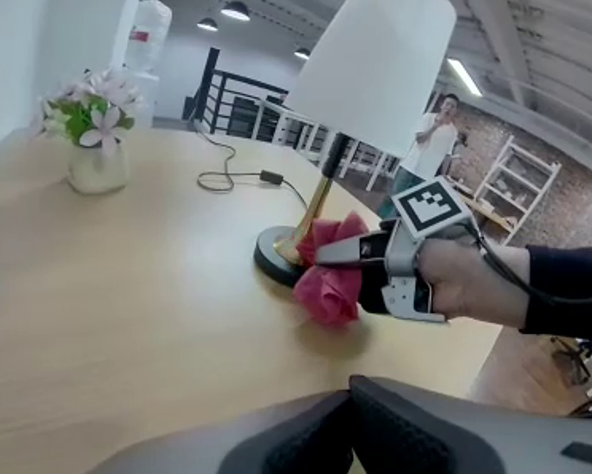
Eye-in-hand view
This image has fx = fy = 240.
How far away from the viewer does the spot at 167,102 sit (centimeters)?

438.7 cm

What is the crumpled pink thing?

It is a cloth.

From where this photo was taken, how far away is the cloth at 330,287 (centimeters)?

26.8 cm

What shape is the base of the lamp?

The lamp's base is round.

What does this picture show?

A person's hand with a gripper device holds a pink cloth against a lamp on a wooden table, with a vase of flowers to the left and a person standing in the background.

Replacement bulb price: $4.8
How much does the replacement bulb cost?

The replacement bulb costs $4.8.

